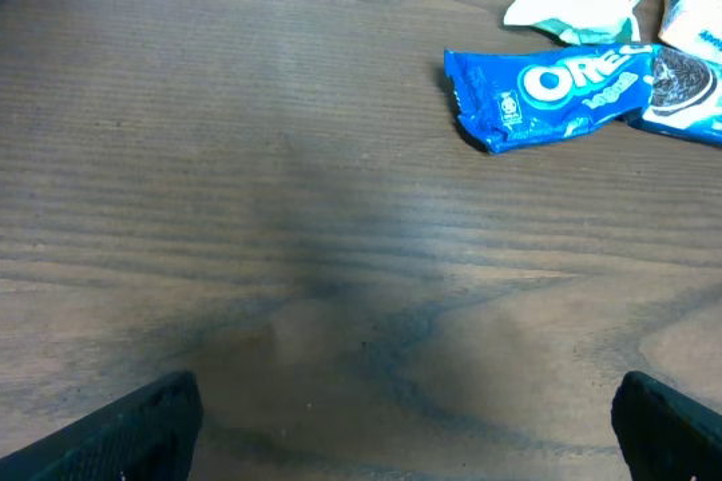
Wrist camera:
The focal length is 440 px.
Actual length of the blue pack at (x=542, y=98), please.
~0.101 m

The blue pack at (x=542, y=98) — depth?
~0.216 m

